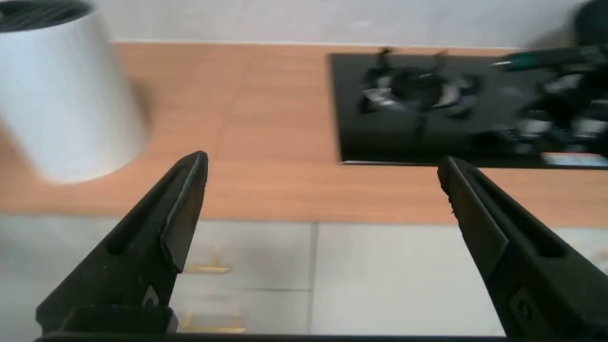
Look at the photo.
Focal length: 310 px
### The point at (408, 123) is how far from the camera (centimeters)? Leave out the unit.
51.3

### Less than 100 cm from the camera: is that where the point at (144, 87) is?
yes

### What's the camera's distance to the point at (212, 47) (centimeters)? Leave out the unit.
74.4

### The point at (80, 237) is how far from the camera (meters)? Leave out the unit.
0.479

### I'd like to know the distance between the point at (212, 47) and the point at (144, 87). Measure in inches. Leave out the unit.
8.7

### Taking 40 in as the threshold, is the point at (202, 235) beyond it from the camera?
no

